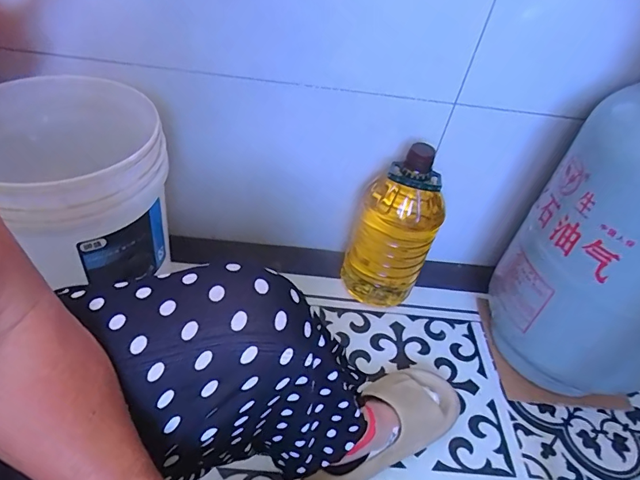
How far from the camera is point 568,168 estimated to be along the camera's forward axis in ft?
2.12

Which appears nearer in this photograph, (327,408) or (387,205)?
(327,408)

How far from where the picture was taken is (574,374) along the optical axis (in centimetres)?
72.5

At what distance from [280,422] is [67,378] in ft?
0.79

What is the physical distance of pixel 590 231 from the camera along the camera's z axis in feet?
1.95

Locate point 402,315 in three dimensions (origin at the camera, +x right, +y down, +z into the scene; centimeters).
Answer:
(16.6, 15.4, 90.6)

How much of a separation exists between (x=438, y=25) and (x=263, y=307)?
0.36m

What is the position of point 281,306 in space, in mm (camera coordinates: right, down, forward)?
(-33, 56, 369)

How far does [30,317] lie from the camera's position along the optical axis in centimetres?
28.5

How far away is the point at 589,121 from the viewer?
0.64 metres

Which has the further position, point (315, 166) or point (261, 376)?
point (315, 166)

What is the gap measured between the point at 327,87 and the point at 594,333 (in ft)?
1.84

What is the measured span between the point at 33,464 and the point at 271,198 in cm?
78.1

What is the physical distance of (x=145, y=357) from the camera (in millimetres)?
337

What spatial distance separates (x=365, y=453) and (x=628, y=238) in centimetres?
44.8

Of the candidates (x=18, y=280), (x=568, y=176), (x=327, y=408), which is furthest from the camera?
(x=568, y=176)

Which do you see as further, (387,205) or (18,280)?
(387,205)

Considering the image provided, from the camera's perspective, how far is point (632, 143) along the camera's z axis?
21.81 inches

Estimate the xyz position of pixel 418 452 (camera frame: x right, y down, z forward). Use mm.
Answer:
(157, 341, 715)

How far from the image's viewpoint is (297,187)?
986 millimetres

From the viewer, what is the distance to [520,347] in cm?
77.2

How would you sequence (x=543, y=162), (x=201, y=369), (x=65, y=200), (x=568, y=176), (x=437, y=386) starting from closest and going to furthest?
(x=201, y=369), (x=65, y=200), (x=568, y=176), (x=437, y=386), (x=543, y=162)

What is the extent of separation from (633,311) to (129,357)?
624mm
